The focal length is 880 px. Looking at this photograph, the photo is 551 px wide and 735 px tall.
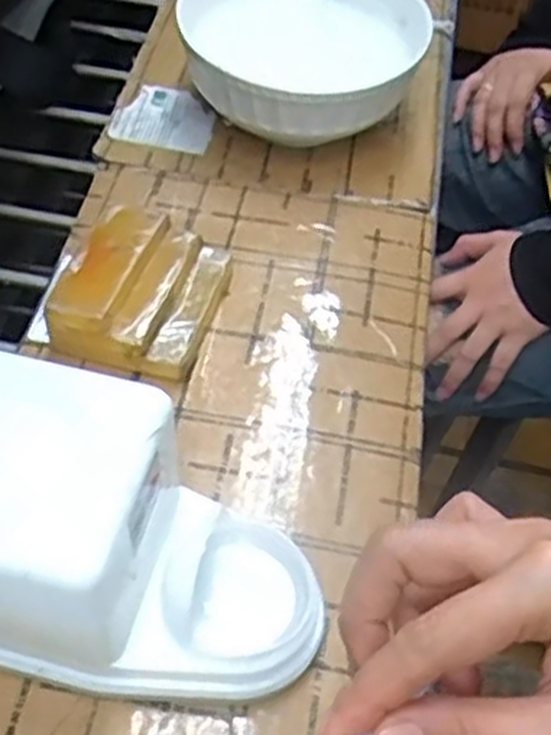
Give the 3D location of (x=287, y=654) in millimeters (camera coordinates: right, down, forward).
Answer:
(5, 124, 370)

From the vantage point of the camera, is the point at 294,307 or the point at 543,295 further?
the point at 543,295

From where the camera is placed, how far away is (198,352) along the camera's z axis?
0.510 m

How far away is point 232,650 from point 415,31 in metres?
0.482

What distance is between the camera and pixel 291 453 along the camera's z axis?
46.8 centimetres

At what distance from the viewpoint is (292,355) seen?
51.3 cm

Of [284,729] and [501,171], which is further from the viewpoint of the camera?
[501,171]

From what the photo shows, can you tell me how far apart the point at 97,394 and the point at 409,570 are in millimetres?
162

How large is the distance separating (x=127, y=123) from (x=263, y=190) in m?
0.128

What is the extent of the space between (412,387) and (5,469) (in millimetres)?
252

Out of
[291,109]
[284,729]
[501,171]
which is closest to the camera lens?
[284,729]

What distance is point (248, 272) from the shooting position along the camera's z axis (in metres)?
0.559

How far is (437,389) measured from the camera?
2.334 ft

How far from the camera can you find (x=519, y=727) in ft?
0.770

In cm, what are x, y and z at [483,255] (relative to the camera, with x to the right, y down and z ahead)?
(16.8, -9.0, 71.7)

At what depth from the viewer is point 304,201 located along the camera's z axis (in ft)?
2.003

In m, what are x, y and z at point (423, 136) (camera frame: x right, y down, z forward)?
(0.112, -0.175, 0.682)

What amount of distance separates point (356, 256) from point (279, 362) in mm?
110

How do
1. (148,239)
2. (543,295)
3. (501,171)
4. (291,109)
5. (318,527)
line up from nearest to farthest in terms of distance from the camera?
(318,527) < (148,239) < (291,109) < (543,295) < (501,171)

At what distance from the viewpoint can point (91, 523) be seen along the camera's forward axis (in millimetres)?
325

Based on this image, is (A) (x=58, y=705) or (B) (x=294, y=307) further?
(B) (x=294, y=307)

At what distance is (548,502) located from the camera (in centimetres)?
140.2

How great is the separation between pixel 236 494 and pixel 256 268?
0.556 feet
